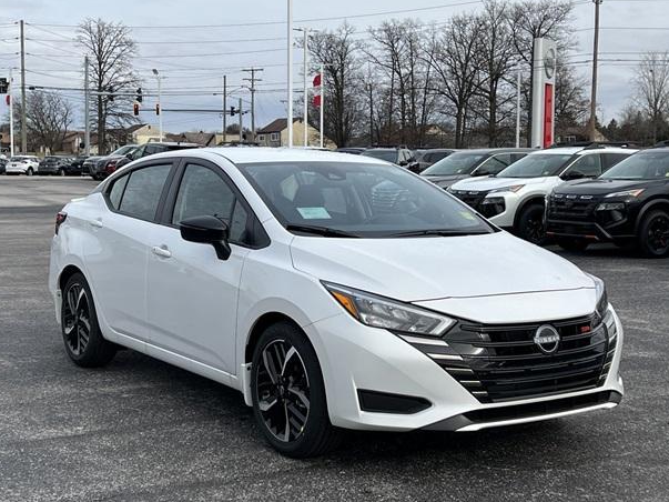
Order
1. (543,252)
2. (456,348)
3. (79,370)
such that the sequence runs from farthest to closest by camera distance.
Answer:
(79,370)
(543,252)
(456,348)

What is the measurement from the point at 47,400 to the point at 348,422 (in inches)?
96.8

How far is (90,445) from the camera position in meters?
4.48

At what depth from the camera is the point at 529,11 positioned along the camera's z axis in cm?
6735

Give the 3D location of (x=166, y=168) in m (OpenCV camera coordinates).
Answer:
(-1.16, -0.57, 5.71)

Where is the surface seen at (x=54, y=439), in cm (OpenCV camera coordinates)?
(-156, 105, 458)

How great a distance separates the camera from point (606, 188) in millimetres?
12920

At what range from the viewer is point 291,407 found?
4201mm

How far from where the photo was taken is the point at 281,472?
4.06 meters

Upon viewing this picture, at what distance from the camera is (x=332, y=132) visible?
7343cm

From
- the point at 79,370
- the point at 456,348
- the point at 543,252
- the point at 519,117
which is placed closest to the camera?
the point at 456,348

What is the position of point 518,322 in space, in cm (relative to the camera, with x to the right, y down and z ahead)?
(85, 33, 379)

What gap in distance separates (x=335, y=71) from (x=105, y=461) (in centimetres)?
6848

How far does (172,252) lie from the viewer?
200 inches

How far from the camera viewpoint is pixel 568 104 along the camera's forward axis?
6783 cm

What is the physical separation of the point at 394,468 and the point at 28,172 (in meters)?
61.1

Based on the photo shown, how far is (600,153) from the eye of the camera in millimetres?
15751

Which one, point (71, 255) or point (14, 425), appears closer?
point (14, 425)

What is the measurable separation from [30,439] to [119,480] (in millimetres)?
890

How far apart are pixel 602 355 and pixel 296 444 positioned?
5.21 feet

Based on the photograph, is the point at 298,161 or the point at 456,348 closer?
the point at 456,348

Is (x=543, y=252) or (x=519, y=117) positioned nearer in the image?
(x=543, y=252)

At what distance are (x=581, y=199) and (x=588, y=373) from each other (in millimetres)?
9328
